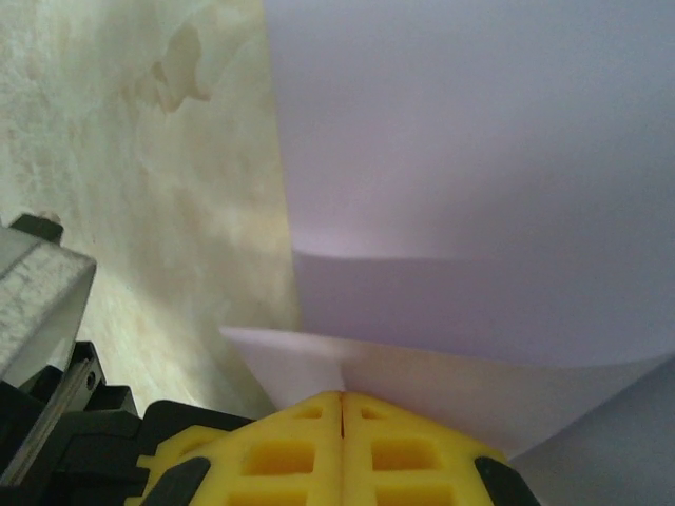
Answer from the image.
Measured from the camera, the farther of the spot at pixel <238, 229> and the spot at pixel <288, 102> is the spot at pixel <238, 229>.
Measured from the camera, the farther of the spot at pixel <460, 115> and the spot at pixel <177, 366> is the spot at pixel <177, 366>.
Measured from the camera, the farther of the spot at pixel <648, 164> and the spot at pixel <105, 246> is the spot at pixel <105, 246>.
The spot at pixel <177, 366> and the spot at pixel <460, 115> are 178 mm apart.
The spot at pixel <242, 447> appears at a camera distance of 67 mm.
